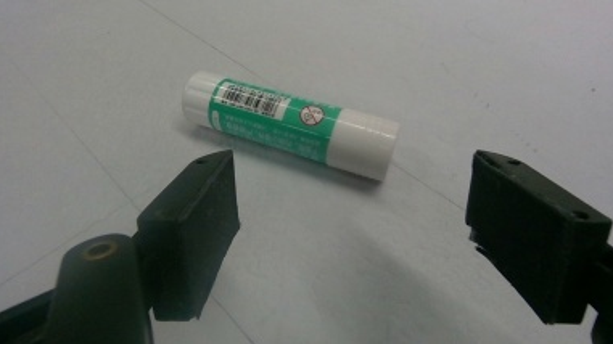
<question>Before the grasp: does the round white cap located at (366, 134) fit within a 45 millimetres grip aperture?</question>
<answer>Yes.</answer>
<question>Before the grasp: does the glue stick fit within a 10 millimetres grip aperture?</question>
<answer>No.</answer>
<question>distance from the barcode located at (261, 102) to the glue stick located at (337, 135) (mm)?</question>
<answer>36 millimetres.</answer>
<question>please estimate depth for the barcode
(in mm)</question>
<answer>152 millimetres.</answer>
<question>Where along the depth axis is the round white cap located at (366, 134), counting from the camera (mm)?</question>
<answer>144 millimetres.</answer>
